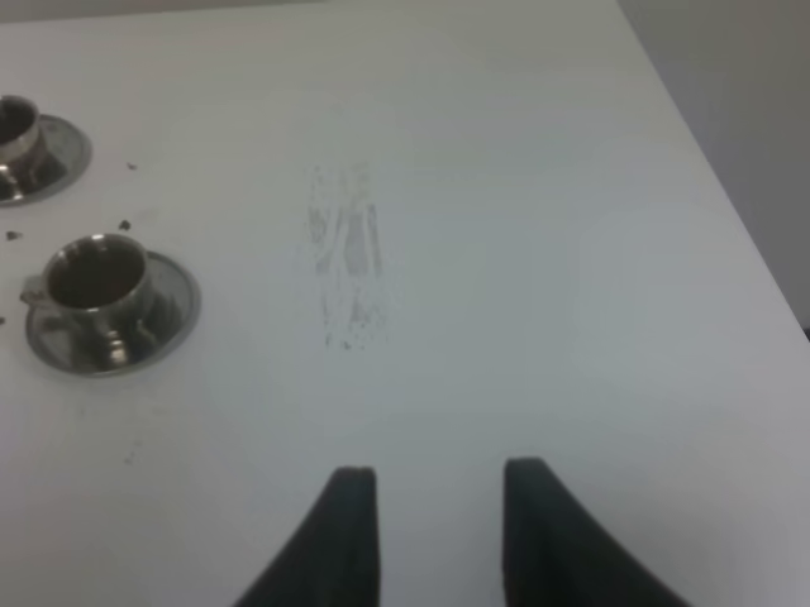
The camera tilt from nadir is 40°.
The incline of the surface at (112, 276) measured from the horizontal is 39°.
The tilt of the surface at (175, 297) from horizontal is 23°.
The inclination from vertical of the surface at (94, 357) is 64°.
